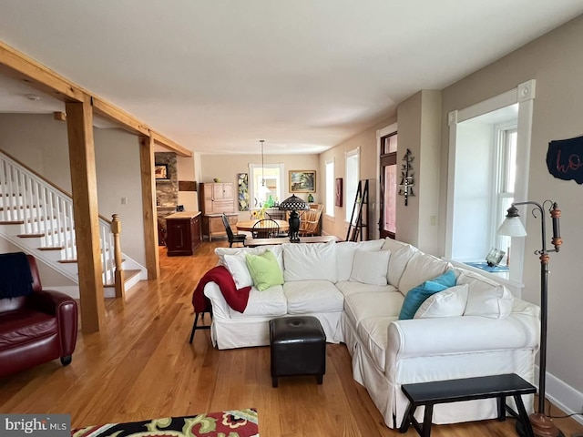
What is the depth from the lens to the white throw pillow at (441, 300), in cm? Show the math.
Edges: (418, 309), (466, 306)
Actual size across the view ≈ 31.5 cm
Size in pixels = √((466 - 418)² + (309 - 306)²) = 48 px
Focal length ≈ 330 px
Distance from the camera = focal length × actual size / size in pixels = 330 × 31.5 / 48 = 216.6 cm
